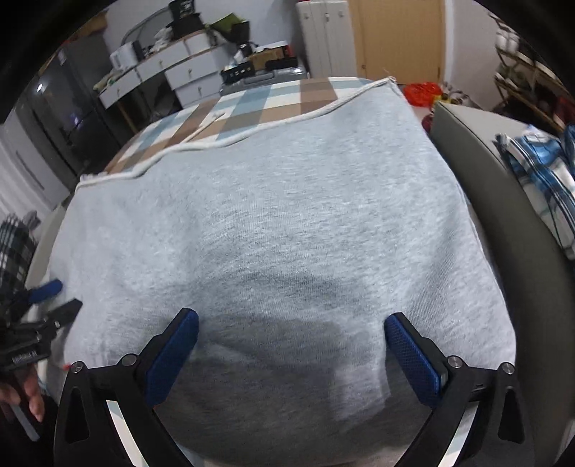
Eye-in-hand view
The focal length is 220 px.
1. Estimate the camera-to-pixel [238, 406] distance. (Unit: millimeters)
Roughly 84 millimetres.
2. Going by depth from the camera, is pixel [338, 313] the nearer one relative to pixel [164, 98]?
yes
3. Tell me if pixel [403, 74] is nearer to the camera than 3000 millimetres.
yes
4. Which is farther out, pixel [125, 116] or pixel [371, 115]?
pixel [125, 116]
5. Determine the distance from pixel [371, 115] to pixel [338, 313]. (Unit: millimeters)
The distance is about 167 millimetres.
